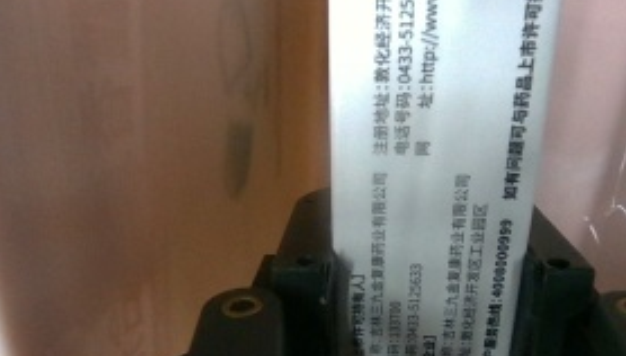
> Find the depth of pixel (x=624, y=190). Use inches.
6.0 in
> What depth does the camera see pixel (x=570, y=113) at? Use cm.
14.9 cm
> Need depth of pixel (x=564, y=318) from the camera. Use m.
0.072 m
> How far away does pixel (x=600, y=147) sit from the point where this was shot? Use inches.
5.9 in
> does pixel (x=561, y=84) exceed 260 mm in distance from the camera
no
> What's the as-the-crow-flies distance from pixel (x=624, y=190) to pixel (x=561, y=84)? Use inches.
1.7 in
